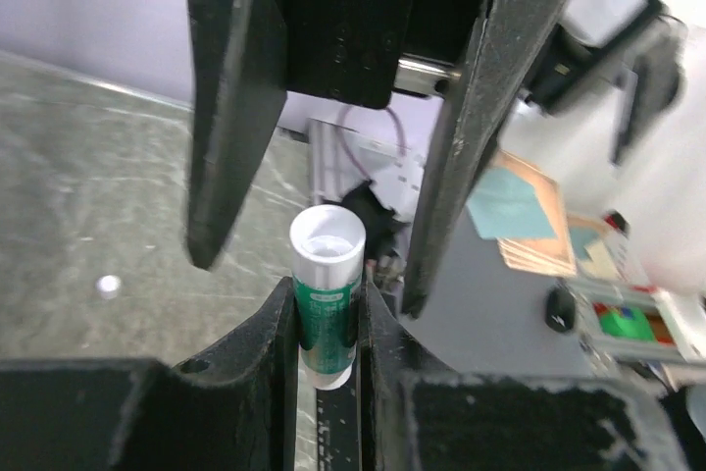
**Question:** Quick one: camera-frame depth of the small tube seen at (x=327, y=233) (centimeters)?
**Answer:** 11.0 centimeters

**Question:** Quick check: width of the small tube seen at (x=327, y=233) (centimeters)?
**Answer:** 1.7 centimeters

